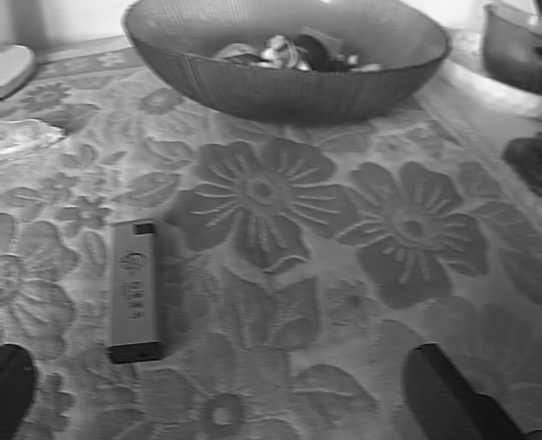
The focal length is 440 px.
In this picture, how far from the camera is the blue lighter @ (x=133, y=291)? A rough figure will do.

19 cm

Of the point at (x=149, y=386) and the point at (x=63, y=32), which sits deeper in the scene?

the point at (x=63, y=32)

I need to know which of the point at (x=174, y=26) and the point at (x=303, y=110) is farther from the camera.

the point at (x=174, y=26)

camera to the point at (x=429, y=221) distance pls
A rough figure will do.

26 cm

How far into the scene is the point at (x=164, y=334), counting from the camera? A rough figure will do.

19 cm

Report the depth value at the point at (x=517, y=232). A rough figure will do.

25 cm

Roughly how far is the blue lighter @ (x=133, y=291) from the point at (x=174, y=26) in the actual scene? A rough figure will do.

29 cm

